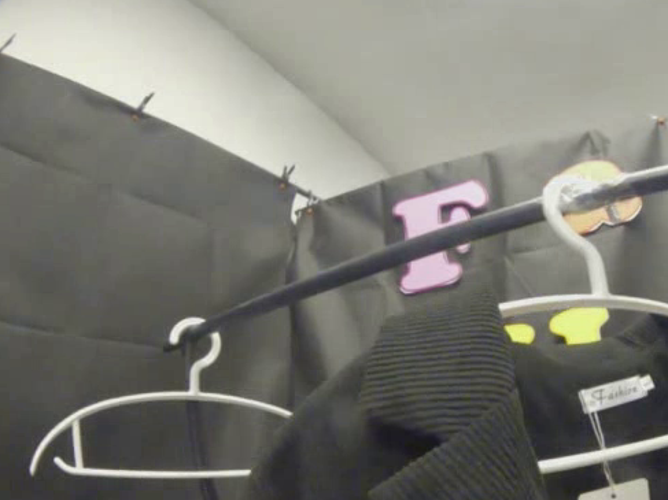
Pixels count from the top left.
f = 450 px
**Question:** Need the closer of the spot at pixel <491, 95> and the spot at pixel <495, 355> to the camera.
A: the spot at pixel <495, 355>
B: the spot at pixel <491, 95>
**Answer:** A

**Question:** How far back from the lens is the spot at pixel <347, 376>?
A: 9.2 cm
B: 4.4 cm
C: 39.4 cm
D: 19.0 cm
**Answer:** D

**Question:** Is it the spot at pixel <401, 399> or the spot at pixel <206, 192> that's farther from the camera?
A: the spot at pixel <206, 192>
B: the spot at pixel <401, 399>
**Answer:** A

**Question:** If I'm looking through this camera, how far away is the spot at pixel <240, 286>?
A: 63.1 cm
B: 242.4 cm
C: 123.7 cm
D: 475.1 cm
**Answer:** C

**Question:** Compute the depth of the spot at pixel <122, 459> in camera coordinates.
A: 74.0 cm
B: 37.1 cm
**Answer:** A

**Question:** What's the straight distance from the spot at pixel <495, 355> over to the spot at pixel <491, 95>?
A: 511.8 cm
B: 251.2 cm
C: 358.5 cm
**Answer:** B

